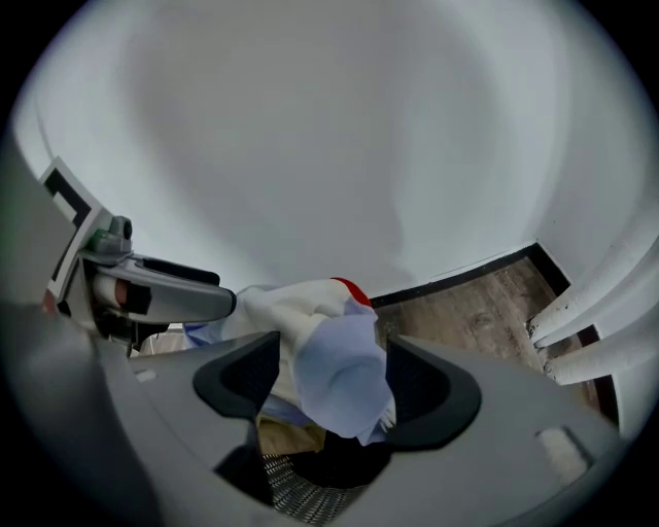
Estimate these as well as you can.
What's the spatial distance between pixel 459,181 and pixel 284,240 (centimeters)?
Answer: About 36.2cm.
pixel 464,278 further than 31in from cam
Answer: no
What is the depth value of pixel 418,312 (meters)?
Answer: 0.480m, roughly.
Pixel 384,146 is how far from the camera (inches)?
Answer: Somewhere near 7.7in.
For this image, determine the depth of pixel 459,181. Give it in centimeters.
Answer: Estimated at 23.0cm.
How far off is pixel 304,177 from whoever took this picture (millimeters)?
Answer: The depth is 222mm.
